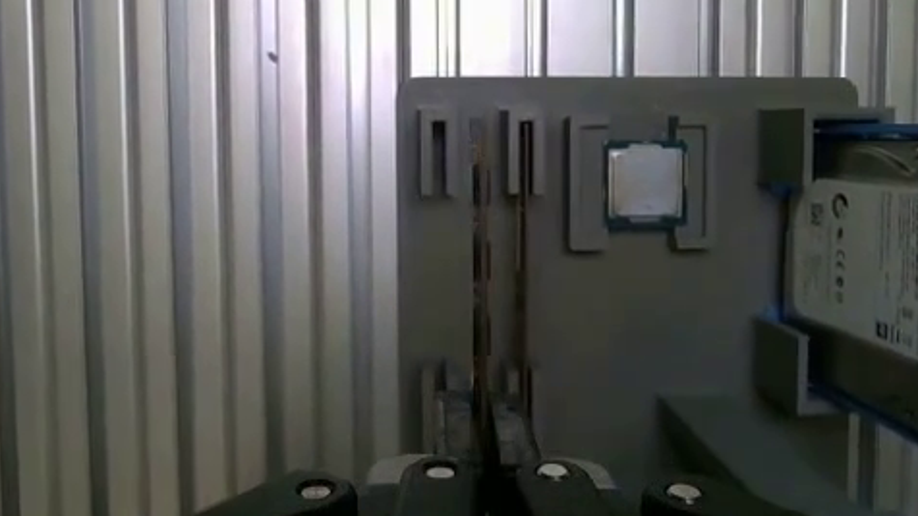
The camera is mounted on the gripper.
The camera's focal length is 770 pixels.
object width the square silver processor at (644, 169) ... 3.4 cm
